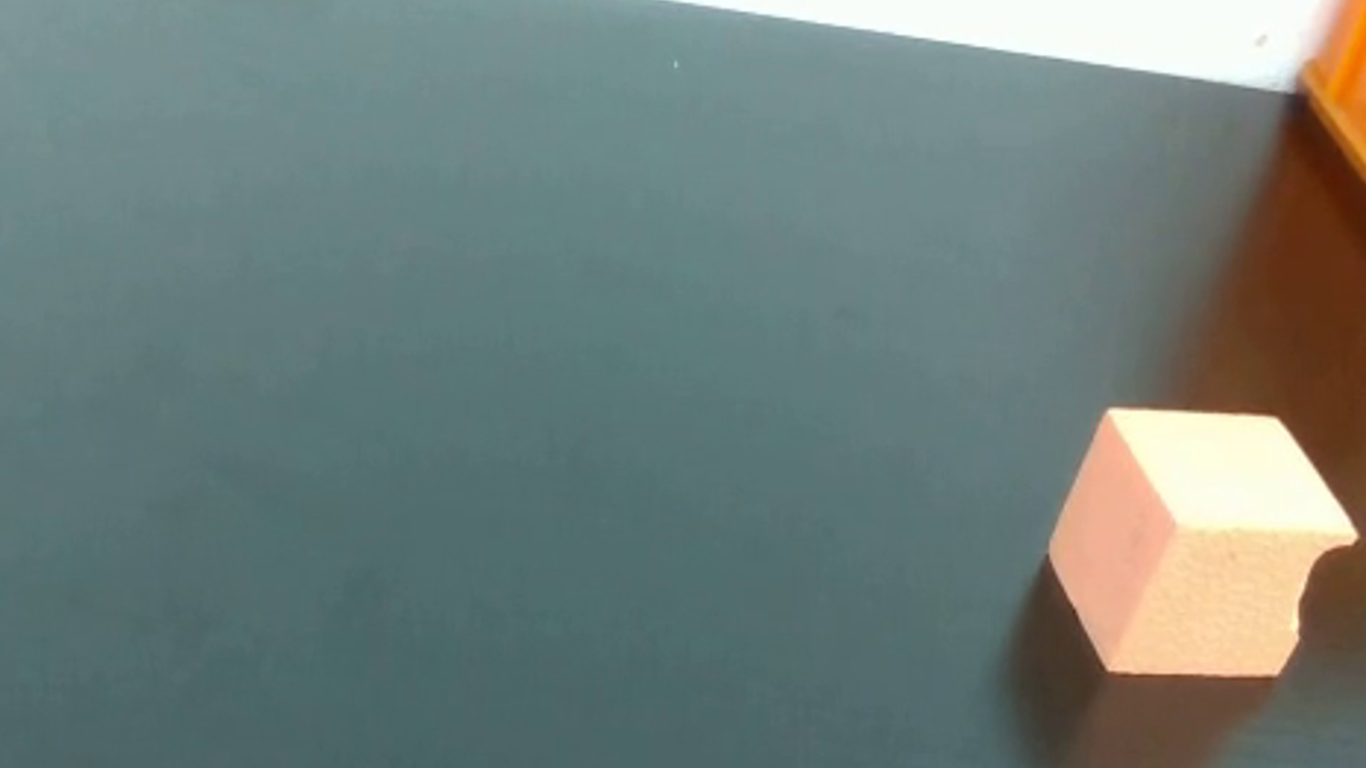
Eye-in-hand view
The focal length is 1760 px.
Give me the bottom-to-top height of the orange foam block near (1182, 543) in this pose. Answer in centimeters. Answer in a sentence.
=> As it sits, the orange foam block near (1182, 543) is 3.7 centimetres tall.
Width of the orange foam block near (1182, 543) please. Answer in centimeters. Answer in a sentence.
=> Edge to edge, the orange foam block near (1182, 543) spans 5.3 centimetres.
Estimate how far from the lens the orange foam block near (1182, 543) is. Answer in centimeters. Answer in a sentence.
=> In this image, the depth of the orange foam block near (1182, 543) is roughly 32.1 centimetres.
